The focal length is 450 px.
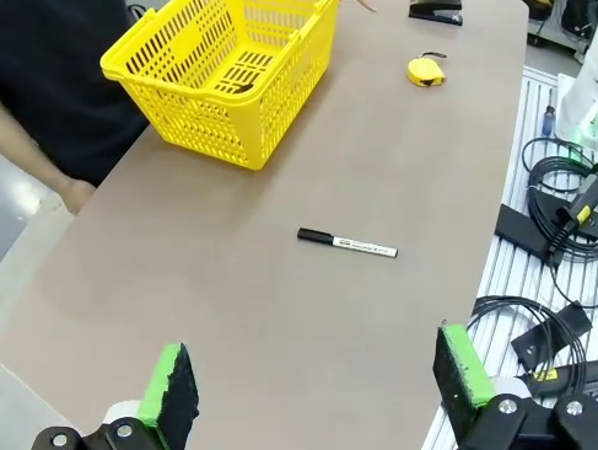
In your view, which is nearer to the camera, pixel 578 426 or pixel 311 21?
pixel 578 426

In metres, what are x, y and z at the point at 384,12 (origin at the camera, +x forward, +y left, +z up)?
(0.879, -0.190, 0.458)

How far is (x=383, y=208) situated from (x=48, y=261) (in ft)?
1.699

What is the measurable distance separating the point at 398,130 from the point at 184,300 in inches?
16.60

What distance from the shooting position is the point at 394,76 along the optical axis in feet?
2.517

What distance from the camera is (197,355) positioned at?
1.753 ft

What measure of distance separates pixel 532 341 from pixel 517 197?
0.289m

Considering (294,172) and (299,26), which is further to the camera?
(299,26)

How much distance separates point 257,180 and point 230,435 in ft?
1.207

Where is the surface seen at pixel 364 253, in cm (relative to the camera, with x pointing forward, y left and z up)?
(59.0, -8.7, -3.9)

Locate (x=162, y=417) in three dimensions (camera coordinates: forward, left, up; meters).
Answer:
(0.103, 0.035, -0.050)

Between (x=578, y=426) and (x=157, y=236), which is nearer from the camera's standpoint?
(x=578, y=426)

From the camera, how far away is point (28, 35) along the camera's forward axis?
0.569 metres

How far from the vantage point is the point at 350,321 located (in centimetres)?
54.4

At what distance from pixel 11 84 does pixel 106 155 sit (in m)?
0.255

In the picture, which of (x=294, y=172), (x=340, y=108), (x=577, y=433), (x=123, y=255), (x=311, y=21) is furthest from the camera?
(x=340, y=108)

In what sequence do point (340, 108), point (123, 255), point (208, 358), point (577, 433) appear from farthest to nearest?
point (340, 108)
point (123, 255)
point (208, 358)
point (577, 433)

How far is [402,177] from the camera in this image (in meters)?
0.650

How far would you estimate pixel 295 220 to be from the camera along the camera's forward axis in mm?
625

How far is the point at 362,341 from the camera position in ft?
1.742

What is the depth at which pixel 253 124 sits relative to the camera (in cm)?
56.0

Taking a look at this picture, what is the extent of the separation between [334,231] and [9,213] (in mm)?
1908

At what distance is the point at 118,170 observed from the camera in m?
0.699
